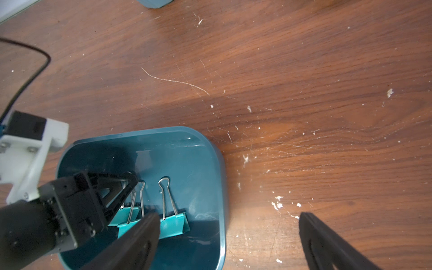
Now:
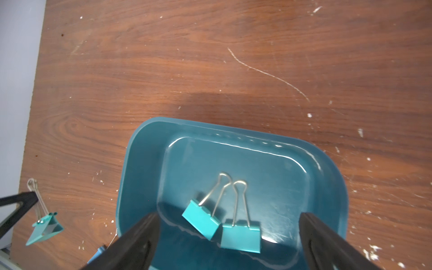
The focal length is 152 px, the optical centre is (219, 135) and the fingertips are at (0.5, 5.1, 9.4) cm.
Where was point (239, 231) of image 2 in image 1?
[169, 221]
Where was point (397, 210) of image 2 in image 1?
[286, 162]
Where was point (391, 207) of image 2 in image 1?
[282, 161]
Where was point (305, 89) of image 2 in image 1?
[205, 86]
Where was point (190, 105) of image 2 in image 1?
[120, 124]
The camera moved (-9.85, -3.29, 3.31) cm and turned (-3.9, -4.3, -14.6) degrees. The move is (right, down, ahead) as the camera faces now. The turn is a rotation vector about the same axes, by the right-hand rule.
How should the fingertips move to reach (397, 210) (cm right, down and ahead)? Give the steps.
Same point in image 1: (286, 162)
Lens distortion: small
Corrected for the turn = (286, 162) rotated by (3.9, 4.3, 14.6) degrees = (291, 170)
Disparity in x = 291 - 397 = -106 px
Pixels from centre = 291 - 219 = 72 px
Depth = (focal length · move right - pixels from centre · move ahead) / disparity = (152 · (-9.85) - 72 · 3.31) / (-106) = (-1497.2 - 238.32) / (-106) = -1735.52 / (-106) = 16.4 cm
Right of the camera ≈ 19.3 cm
Down from the camera ≈ 7.6 cm
From the fingertips = (right, down, depth) - fingertips = (19.3, 7.6, 16.4) - (0.5, 5.1, 9.4) = (18.8, 2.5, 7.0) cm
Would the fingertips close on that exact spot? no
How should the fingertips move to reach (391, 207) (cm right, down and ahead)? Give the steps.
Same point in image 1: (282, 161)
Lens distortion: small
Corrected for the turn = (282, 161) rotated by (3.9, 4.3, 14.6) degrees = (287, 168)
Disparity in x = 287 - 391 = -104 px
Pixels from centre = 287 - 219 = 68 px
Depth = (focal length · move right - pixels from centre · move ahead) / disparity = (152 · (-9.85) - 68 · 3.31) / (-104) = (-1497.2 - 225.08) / (-104) = -1722.28 / (-104) = 16.6 cm
Right of the camera ≈ 18.9 cm
Down from the camera ≈ 7.3 cm
From the fingertips = (right, down, depth) - fingertips = (18.9, 7.3, 16.6) - (0.5, 5.1, 9.4) = (18.4, 2.2, 7.2) cm
Would the fingertips close on that exact spot? no
